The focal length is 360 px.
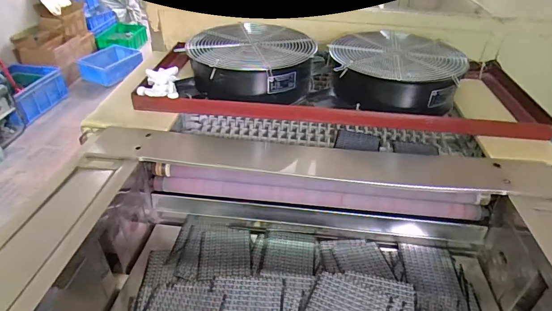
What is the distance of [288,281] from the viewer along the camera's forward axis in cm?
50.9

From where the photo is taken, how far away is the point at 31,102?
2345mm

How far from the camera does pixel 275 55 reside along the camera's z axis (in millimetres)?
852

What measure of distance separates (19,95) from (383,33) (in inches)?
94.05

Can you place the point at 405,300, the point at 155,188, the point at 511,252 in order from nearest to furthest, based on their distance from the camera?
the point at 405,300 → the point at 511,252 → the point at 155,188

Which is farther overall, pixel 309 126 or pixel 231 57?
pixel 309 126

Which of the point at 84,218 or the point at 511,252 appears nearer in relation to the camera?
the point at 84,218

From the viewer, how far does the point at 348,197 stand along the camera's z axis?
705mm

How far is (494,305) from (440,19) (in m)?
0.756

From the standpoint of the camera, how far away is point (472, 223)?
71.5cm

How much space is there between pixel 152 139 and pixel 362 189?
46.7cm

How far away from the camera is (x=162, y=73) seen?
86.8cm

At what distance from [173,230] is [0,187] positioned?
5.921 feet

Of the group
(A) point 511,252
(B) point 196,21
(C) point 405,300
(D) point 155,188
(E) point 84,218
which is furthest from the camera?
(B) point 196,21

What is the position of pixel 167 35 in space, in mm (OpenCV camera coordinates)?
(-329, -363, 1080)

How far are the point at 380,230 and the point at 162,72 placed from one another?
0.622 meters

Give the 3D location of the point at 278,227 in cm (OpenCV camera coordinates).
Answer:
(0.6, 15.6, 77.8)

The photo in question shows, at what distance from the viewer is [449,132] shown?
0.888 meters

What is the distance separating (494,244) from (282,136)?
1.634ft

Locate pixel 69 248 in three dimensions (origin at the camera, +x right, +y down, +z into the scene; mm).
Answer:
(-301, 135, 520)

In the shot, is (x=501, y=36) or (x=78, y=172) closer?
(x=78, y=172)

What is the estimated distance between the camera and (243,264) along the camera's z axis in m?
0.696

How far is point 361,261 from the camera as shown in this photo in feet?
2.306
